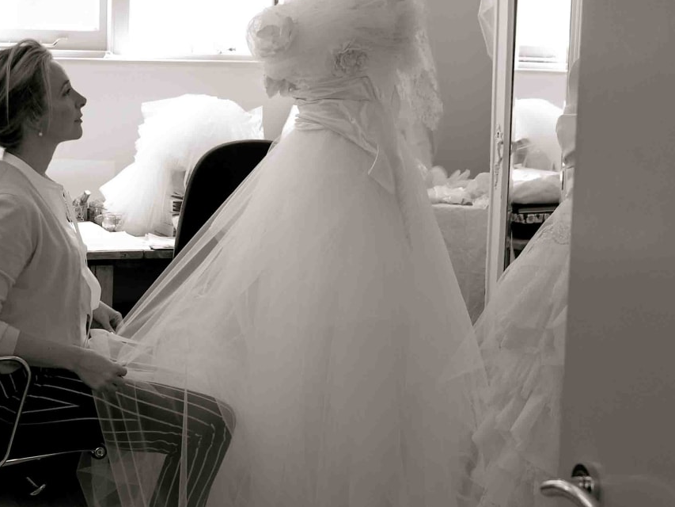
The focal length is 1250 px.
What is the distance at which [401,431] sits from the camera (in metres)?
2.88

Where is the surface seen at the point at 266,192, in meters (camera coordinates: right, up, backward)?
(-0.17, 0.15, -3.07)

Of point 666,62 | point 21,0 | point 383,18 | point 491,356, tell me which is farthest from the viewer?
point 21,0

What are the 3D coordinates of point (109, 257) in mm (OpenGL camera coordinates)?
(-673, -13, -3686)

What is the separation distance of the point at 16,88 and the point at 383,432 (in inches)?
44.4

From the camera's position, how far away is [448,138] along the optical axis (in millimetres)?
5087

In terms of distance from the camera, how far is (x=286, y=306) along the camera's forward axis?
2882 millimetres

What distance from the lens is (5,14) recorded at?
14.9 feet

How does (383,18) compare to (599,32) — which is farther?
(383,18)

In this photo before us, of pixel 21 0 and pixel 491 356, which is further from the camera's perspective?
pixel 21 0

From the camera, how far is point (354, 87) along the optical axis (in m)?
3.05

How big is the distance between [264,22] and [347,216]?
532 mm

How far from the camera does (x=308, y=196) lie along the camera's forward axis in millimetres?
2993

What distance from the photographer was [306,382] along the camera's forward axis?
284 centimetres

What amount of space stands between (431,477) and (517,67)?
123 cm

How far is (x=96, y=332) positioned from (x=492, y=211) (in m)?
1.25

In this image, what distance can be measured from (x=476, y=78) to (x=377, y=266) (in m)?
2.34

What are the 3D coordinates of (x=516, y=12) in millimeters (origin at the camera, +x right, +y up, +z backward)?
(496, 667, -3494)

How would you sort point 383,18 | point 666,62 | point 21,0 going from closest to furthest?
point 666,62, point 383,18, point 21,0

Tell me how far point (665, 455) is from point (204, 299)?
195 centimetres

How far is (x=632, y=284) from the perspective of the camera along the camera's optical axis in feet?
3.84

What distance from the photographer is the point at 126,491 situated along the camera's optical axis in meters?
2.81

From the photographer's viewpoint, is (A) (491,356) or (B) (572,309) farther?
(A) (491,356)
